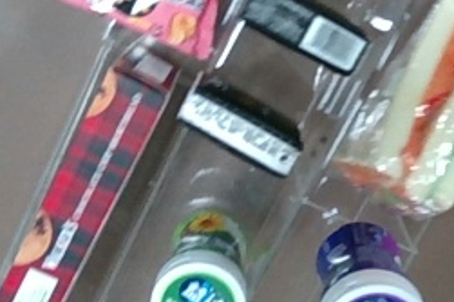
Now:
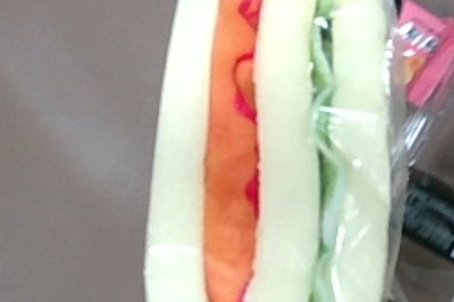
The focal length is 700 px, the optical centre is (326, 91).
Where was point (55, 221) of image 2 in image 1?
out of view
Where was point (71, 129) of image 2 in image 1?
out of view
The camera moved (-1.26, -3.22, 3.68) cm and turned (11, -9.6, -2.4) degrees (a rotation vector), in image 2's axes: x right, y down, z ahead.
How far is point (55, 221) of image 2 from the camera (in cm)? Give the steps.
Same point in image 1: out of view, so can't triangulate
Estimated depth ≈ 53.5 cm
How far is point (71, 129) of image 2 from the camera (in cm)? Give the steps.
Same point in image 1: out of view, so can't triangulate
Estimated depth ≈ 53.0 cm
